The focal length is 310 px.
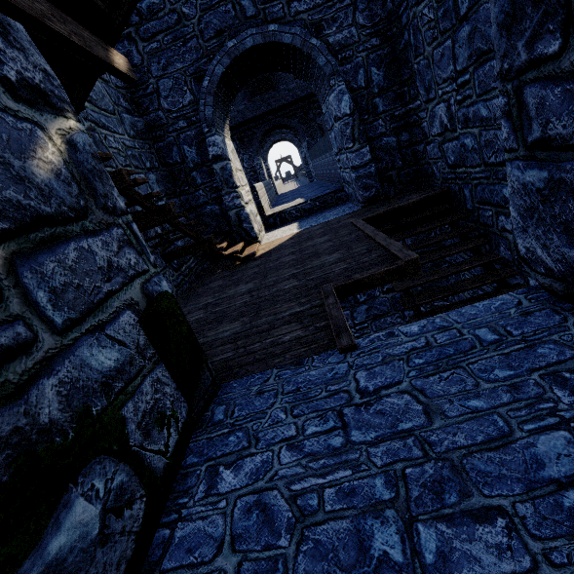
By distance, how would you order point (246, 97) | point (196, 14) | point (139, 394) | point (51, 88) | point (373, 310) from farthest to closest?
point (246, 97) → point (373, 310) → point (196, 14) → point (51, 88) → point (139, 394)

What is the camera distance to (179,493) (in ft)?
5.93

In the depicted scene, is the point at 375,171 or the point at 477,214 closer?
the point at 477,214

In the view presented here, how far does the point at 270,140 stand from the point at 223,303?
24108 millimetres

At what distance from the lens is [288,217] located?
1022cm

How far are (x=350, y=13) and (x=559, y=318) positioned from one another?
25.2ft

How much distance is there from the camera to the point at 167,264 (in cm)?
630

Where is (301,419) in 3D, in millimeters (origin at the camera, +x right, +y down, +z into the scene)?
(96, 871, 2019)

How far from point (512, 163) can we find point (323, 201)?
315 inches

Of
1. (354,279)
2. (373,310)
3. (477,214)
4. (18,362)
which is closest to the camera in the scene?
(18,362)

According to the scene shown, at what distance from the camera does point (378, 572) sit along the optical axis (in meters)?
1.14

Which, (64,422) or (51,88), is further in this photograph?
(51,88)

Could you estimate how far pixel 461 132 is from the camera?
5629 mm

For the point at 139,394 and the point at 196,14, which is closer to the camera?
the point at 139,394

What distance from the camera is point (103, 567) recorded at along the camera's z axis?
1275 millimetres

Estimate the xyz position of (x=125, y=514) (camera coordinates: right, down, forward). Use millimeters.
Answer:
(-774, 1089, 1465)

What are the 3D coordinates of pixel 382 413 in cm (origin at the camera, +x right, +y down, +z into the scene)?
(57, 76, 183)

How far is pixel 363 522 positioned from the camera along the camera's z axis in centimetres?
132

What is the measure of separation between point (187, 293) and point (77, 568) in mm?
5273

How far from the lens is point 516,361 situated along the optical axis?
1.85 metres

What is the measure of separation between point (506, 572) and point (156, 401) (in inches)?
72.8

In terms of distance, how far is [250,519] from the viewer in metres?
1.50

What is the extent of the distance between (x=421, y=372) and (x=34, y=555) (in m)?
2.04
